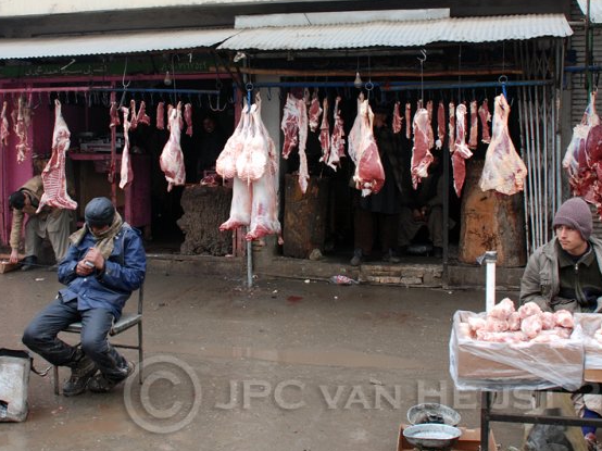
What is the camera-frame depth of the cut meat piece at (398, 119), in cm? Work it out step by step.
Edges: (398, 101), (395, 133)
Actual span across the line of sight: about 34.4 cm
Span in the image = sqrt((398 - 395)^2 + (133 - 101)^2) = 32 px
Focal length: about 660 px
Depth = focal length * actual span / span in the image = 660 * 34.4 / 32 = 709.5 cm
